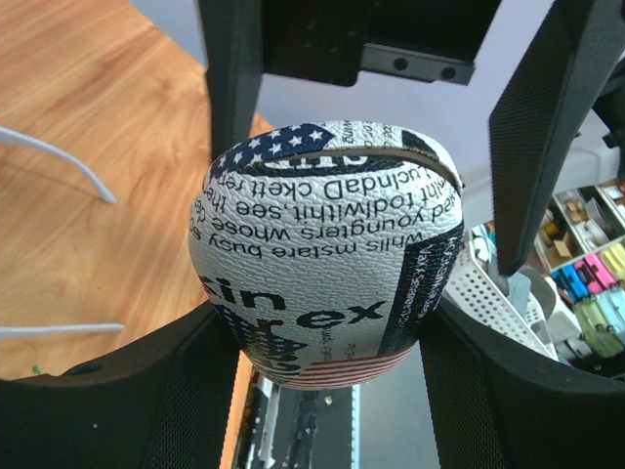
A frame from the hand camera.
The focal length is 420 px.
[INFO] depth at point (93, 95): 424 millimetres
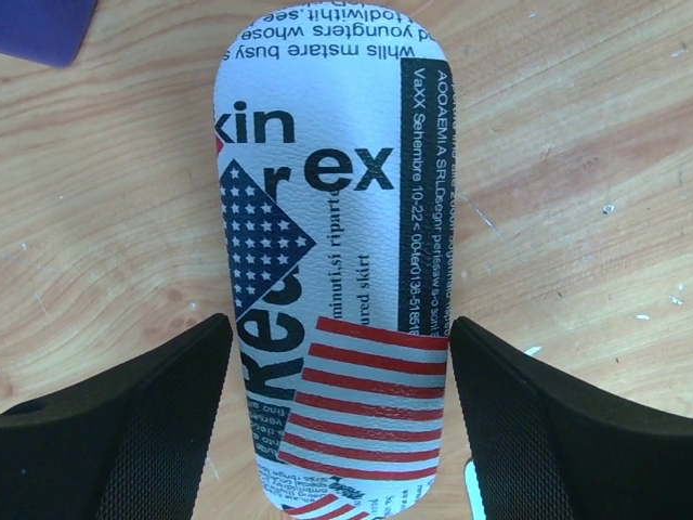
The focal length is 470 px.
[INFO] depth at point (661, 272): 147 millimetres
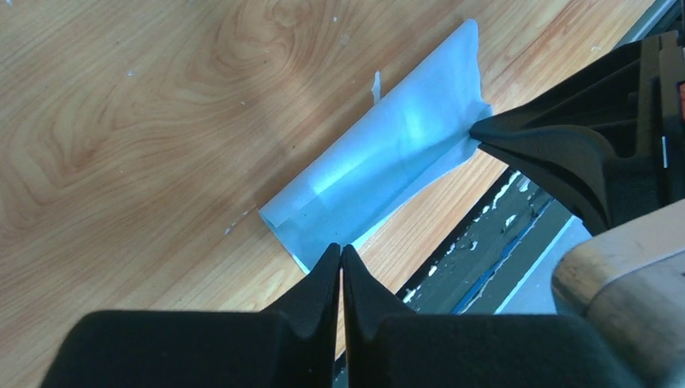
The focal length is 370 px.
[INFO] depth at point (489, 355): 31 millimetres
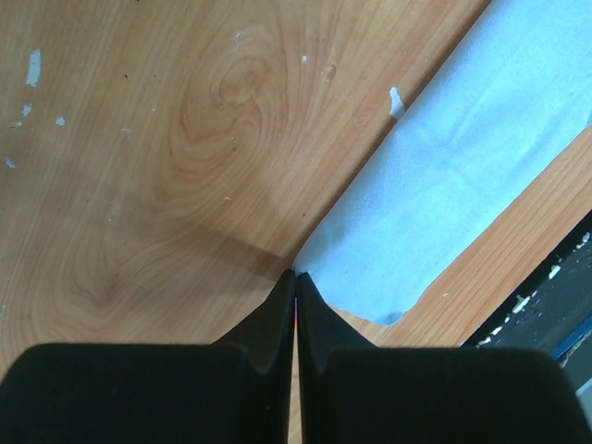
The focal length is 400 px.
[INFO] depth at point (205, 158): 119 millimetres
